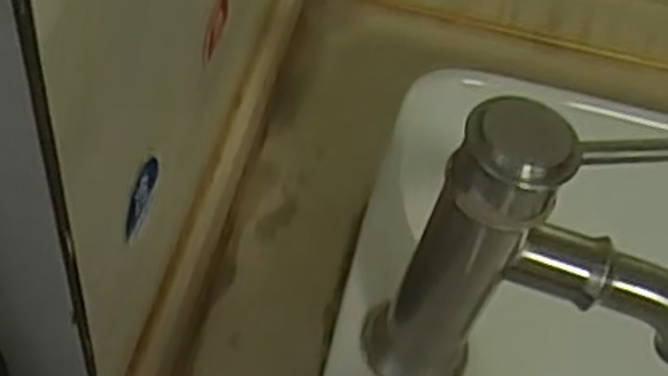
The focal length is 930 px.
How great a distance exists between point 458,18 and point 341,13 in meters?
0.113

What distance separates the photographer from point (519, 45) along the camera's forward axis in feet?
2.950

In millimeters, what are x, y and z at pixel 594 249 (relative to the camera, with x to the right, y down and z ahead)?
(116, 28, 420)

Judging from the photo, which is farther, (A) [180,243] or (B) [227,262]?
(B) [227,262]

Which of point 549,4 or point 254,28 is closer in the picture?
point 254,28

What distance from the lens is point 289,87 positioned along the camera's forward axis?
816mm

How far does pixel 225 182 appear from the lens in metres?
0.686

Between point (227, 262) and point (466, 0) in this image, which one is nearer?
point (227, 262)

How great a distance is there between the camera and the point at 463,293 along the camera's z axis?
449 millimetres

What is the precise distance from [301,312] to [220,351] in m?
0.065

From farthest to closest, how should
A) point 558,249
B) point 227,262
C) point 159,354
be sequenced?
1. point 227,262
2. point 159,354
3. point 558,249

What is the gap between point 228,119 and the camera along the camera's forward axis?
70.5 cm

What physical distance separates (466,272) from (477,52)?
50.6 centimetres

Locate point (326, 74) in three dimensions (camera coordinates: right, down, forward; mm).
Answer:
(-7, -100, 829)

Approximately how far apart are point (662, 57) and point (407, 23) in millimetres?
236

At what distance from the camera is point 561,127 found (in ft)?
1.265

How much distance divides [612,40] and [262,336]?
0.450m

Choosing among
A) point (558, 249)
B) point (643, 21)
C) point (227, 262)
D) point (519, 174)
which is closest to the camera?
point (519, 174)

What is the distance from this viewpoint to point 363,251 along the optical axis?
0.561 metres

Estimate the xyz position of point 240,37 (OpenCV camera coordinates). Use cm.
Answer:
(-7.4, -11.8, 73.1)

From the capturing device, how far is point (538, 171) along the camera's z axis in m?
0.380

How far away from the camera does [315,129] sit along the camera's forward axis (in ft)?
2.594

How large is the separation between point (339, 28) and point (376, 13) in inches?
1.86
